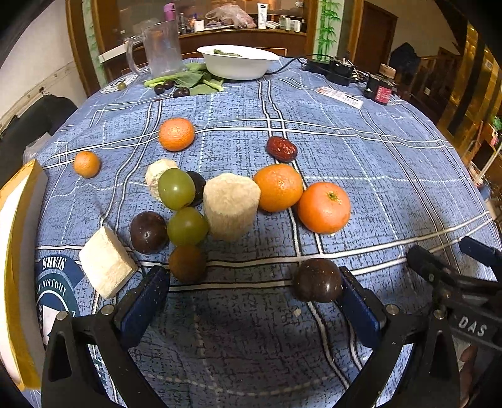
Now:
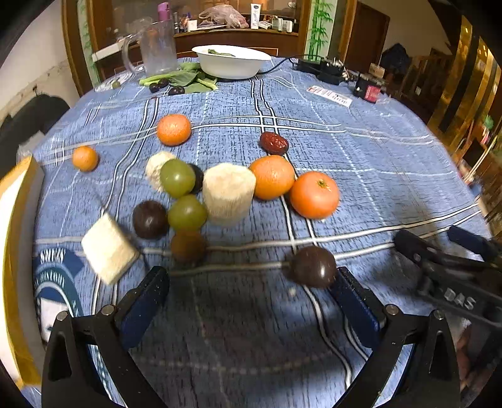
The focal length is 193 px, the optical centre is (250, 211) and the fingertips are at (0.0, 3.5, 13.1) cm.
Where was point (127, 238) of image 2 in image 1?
[125, 250]
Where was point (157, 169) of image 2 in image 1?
[156, 178]
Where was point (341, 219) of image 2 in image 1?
[352, 233]
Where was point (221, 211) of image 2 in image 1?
[223, 226]
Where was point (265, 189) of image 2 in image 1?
[271, 200]
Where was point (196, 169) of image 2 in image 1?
[197, 178]
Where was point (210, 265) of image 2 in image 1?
[210, 282]
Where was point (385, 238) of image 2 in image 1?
[397, 253]
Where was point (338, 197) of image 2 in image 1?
[349, 209]
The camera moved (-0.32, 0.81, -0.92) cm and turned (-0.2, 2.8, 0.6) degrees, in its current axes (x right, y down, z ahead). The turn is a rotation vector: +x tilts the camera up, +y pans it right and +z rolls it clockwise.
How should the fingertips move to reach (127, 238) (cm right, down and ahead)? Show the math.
In image 1: (125, 250)
Lens distortion: too large to triangulate
Depth by eye ≈ 12.1 cm
Right of the camera ≈ -9.1 cm
Down from the camera ≈ 2.0 cm
Offset = (right, down, depth) - fingertips = (-9.1, 2.0, 12.1) - (0.0, 3.5, 13.1) = (-9.1, -1.5, -1.0) cm
Is that point where the fingertips would close? no
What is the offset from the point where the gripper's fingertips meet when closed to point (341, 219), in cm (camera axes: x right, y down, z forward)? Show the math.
In image 1: (352, 233)
Lens distortion: too large to triangulate
Depth by eye ≈ 14.0 cm
Right of the camera ≈ 7.2 cm
Down from the camera ≈ 0.6 cm
Offset = (right, down, depth) - fingertips = (7.2, 0.6, 14.0) - (0.0, 3.5, 13.1) = (7.2, -2.9, 0.9) cm
Is that point where the fingertips would close? no
